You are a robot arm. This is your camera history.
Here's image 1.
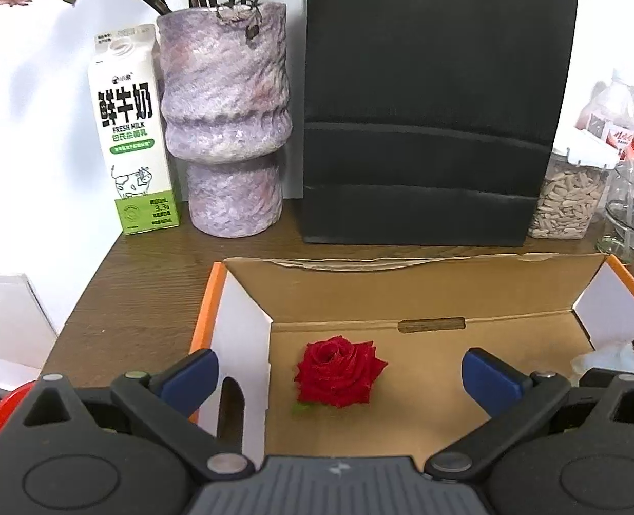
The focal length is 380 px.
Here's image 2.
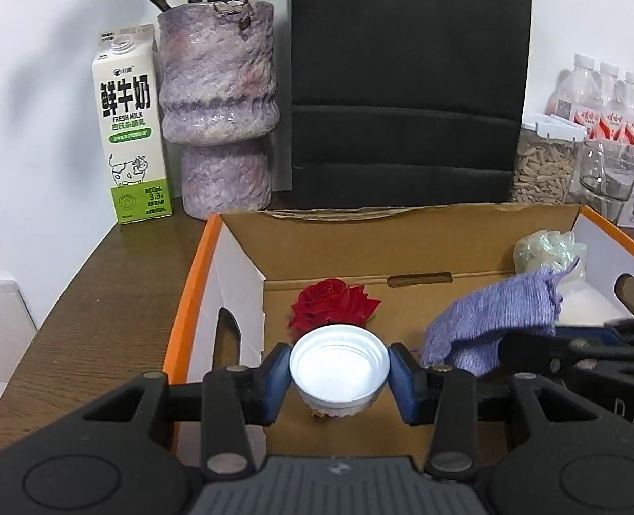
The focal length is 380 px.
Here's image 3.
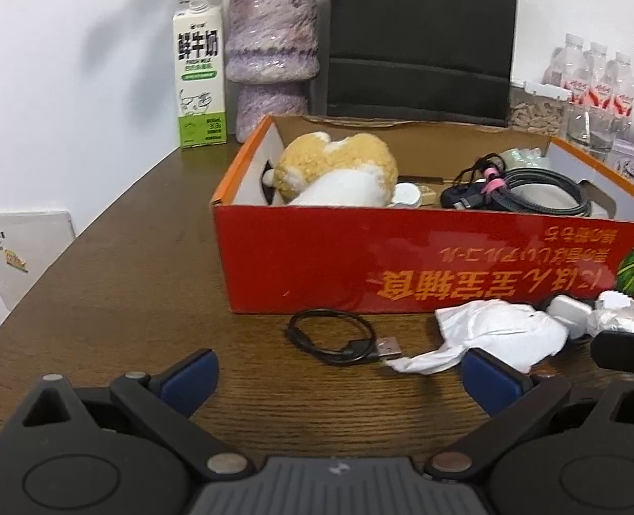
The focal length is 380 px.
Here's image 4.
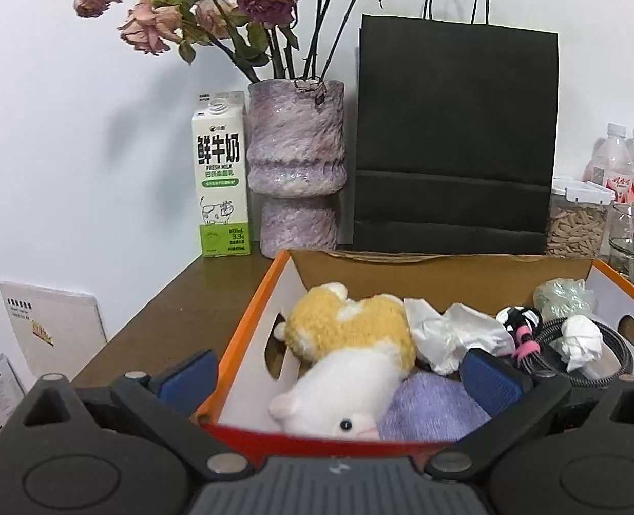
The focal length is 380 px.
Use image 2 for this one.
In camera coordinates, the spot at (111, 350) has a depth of 25.4 cm.
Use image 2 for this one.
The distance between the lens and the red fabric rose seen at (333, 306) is 24.8 cm.
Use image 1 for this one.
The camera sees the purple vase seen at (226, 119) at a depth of 32.1 cm.
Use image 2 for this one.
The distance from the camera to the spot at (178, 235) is 40.3 cm.
